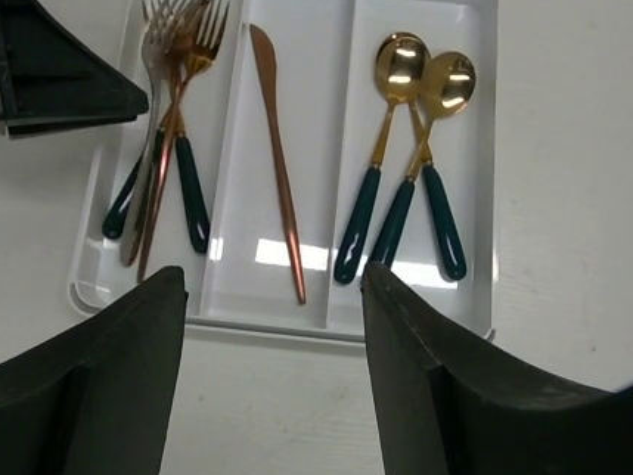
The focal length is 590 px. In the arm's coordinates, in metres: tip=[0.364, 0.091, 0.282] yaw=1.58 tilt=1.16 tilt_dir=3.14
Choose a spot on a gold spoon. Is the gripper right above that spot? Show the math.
Gold spoon: pixel (449, 80)
Spot straight below the gripper: (281, 335)
Offset right in the image ≈ 0.119 m
Offset up in the image ≈ 0.169 m
Image right, in the arm's axes = (cos(yaw), sin(yaw)) = (cos(1.58), sin(1.58)) = (-0.009, 1.000)
Image up, in the arm's axes = (-sin(yaw), cos(yaw)) = (-1.000, -0.009)
Move = offset right · image right + offset up · image up = 0.119 · (-0.009, 1.000) + 0.169 · (-1.000, -0.009) = (-0.170, 0.117) m
Goal = tip + move = (0.364, 0.091) + (-0.170, 0.117) = (0.194, 0.208) m
Length of the move = √((-0.170)² + 0.117²) = 0.206 m
Lined up (within 0.02 m)? 0.206 ≥ 0.02, so no
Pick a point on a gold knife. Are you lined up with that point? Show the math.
Gold knife: pixel (266, 58)
Spot straight below the gripper: (281, 335)
Offset right in the image ≈ -0.009 m
Offset up in the image ≈ 0.201 m
Image right, in the arm's axes = (cos(yaw), sin(yaw)) = (cos(1.58), sin(1.58)) = (-0.009, 1.000)
Image up, in the arm's axes = (-sin(yaw), cos(yaw)) = (-1.000, -0.009)
Move = offset right · image right + offset up · image up = -0.009 · (-0.009, 1.000) + 0.201 · (-1.000, -0.009) = (-0.201, -0.011) m
Goal = tip + move = (0.364, 0.091) + (-0.201, -0.011) = (0.163, 0.080) m
Length of the move = √((-0.201)² + (-0.011)²) = 0.201 m
Lined up (within 0.02 m)? 0.201 ≥ 0.02, so no
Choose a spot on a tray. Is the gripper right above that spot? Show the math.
Tray: pixel (328, 14)
Spot straight below the gripper: (281, 335)
Offset right in the image ≈ 0.038 m
Offset up in the image ≈ 0.240 m
Image right, in the arm's axes = (cos(yaw), sin(yaw)) = (cos(1.58), sin(1.58)) = (-0.009, 1.000)
Image up, in the arm's axes = (-sin(yaw), cos(yaw)) = (-1.000, -0.009)
Move = offset right · image right + offset up · image up = 0.038 · (-0.009, 1.000) + 0.240 · (-1.000, -0.009) = (-0.240, 0.036) m
Goal = tip + move = (0.364, 0.091) + (-0.240, 0.036) = (0.124, 0.127) m
Length of the move = √((-0.240)² + 0.036²) = 0.243 m
Lined up (within 0.02 m)? 0.243 ≥ 0.02, so no
